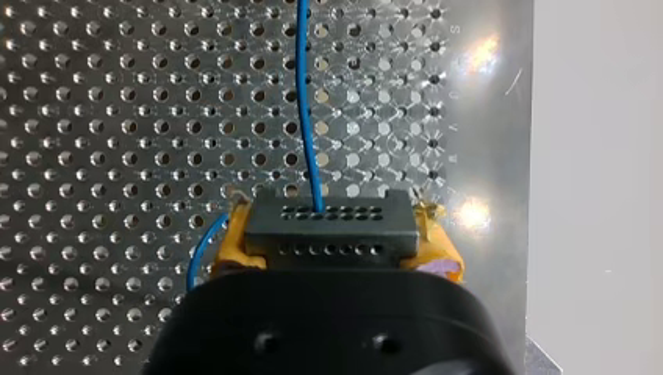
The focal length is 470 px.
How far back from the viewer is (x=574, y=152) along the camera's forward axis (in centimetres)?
31.7

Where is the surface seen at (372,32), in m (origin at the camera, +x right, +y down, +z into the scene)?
(0.027, -0.101, 0.296)

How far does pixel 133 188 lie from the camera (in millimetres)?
300

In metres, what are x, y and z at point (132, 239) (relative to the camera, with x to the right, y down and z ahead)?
(-0.126, 0.030, 0.300)

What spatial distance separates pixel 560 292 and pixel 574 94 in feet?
0.447

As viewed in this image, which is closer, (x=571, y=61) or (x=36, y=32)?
(x=36, y=32)

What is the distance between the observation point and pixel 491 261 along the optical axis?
0.306 meters

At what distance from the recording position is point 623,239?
0.325 meters

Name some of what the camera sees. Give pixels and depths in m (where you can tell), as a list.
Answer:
- connector [329,224]: 0.117 m
- cable [302,100]

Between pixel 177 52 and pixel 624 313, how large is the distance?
0.351 meters

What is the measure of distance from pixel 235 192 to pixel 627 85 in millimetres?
269

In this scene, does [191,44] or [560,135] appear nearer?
[191,44]

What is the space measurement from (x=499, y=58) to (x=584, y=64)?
0.203ft

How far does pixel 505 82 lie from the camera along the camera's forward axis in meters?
0.300

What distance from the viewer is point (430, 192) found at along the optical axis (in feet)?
0.993

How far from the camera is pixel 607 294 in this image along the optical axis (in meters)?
0.329

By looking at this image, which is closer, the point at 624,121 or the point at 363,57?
the point at 363,57

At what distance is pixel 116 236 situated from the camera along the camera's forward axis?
0.301 m
